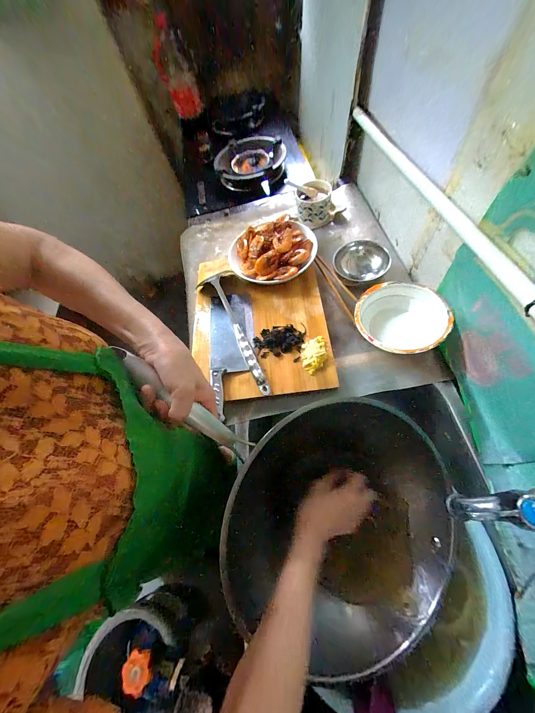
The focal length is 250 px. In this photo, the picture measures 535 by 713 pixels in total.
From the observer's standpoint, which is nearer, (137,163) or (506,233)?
(506,233)

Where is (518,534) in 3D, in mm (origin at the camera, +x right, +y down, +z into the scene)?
(323, 230, 322)

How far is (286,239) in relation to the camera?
1.816 feet

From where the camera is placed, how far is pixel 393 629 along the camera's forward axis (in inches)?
13.74

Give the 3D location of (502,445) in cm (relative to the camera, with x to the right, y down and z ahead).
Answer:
(34.2, 13.0, 36.3)

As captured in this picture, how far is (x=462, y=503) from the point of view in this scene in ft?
0.730

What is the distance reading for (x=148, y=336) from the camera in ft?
0.934

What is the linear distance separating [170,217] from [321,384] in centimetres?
65.2

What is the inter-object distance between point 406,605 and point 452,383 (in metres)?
0.343

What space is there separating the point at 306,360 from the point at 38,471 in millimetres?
382

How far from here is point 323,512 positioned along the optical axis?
13.91 inches

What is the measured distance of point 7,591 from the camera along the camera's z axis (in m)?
0.118

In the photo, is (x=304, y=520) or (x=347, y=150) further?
(x=347, y=150)

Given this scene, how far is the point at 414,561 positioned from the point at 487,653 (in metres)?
0.107

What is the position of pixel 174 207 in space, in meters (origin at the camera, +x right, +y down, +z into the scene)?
(-0.264, -0.426, 0.711)

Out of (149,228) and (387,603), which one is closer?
(387,603)

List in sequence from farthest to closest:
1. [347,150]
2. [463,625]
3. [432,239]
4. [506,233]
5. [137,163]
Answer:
[347,150] → [137,163] → [432,239] → [463,625] → [506,233]

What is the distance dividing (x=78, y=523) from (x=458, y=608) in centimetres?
50.6

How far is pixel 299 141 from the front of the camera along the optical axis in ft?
3.056

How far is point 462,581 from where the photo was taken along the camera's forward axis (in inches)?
14.46

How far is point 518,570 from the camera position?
1.029 feet

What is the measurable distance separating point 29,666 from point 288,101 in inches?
41.38

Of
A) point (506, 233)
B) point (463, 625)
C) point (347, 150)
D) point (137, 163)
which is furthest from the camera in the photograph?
point (347, 150)
